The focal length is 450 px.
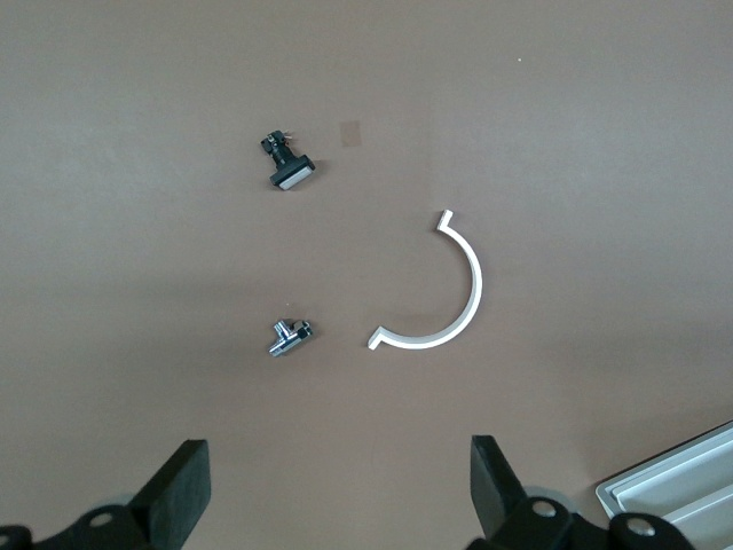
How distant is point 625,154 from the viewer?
1.726ft

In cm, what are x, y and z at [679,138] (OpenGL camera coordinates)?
(36.8, 16.8, -52.2)

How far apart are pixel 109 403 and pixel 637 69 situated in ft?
2.56

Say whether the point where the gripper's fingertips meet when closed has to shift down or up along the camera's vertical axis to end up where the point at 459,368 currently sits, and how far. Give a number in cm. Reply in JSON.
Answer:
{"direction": "down", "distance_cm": 5.1}

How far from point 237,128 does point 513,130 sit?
12.96 inches

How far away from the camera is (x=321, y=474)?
0.60 metres

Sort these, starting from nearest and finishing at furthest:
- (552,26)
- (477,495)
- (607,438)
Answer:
(477,495) → (552,26) → (607,438)

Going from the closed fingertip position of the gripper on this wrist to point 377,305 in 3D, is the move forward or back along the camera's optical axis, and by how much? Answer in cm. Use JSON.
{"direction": "forward", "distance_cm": 39.5}

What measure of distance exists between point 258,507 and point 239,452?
0.08 meters

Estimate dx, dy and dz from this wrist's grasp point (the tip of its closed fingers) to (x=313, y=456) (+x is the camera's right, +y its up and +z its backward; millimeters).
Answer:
(-66, -174, -428)

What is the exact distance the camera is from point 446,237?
545 mm

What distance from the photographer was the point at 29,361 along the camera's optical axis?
57.9 centimetres

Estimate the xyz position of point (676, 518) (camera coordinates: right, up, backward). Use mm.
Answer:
(345, -269, -496)

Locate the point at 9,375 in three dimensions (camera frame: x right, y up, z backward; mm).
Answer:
(-477, -126, -582)

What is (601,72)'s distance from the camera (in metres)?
0.51

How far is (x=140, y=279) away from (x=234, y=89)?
0.26 m

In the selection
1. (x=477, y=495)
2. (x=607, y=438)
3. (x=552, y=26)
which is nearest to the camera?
(x=477, y=495)

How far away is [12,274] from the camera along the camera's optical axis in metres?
0.56

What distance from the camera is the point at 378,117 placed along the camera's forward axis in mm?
525

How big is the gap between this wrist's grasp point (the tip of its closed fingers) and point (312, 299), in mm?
402

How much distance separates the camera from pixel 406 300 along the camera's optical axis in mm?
558

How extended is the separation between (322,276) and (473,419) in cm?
27.2

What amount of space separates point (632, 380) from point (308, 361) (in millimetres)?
419

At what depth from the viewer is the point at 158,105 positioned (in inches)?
20.77

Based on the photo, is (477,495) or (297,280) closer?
(477,495)

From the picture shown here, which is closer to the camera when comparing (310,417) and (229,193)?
(229,193)
